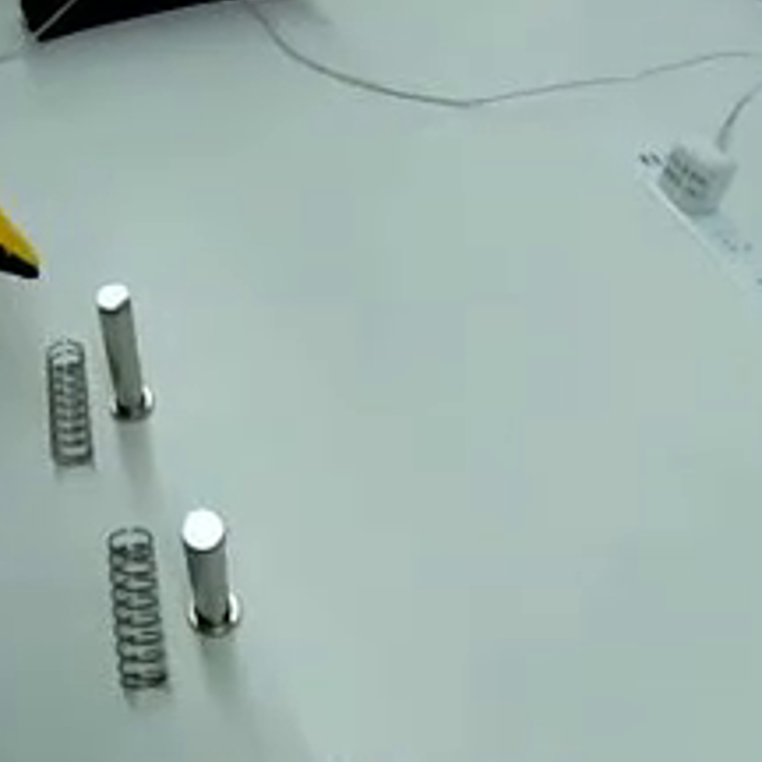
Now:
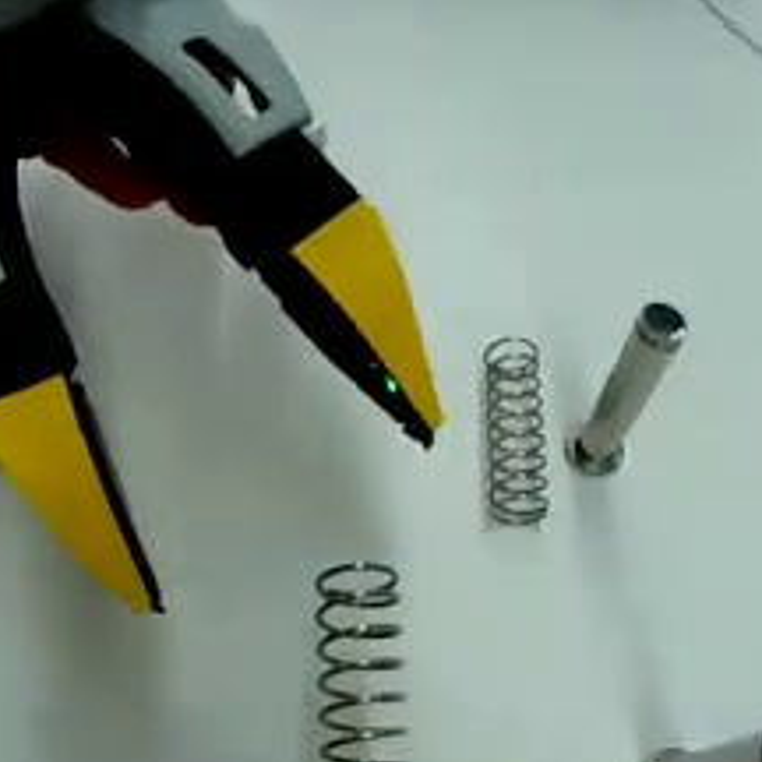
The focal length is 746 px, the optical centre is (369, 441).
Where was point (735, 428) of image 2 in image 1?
[254, 367]
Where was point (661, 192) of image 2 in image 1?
[203, 211]
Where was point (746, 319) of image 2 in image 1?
[267, 287]
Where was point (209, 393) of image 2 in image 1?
out of view
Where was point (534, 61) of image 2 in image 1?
[113, 134]
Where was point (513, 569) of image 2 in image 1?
[84, 498]
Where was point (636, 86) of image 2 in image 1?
[196, 132]
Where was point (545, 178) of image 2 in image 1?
[109, 225]
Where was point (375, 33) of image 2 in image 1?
out of view
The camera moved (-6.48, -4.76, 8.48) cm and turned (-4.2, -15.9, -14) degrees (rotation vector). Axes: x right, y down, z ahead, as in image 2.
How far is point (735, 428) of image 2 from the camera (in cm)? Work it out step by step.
In image 1: (254, 367)
Lens distortion: too large to triangulate
Depth by eye ≈ 20.8 cm
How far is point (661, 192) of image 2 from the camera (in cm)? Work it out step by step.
In image 1: (203, 211)
Lens distortion: too large to triangulate
Depth by eye ≈ 26.1 cm
